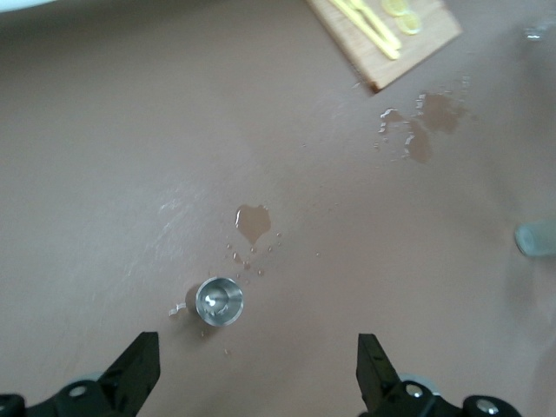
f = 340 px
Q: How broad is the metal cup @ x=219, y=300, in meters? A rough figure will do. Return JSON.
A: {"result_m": 0.05}
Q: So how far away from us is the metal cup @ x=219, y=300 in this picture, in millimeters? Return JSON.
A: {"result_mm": 344}
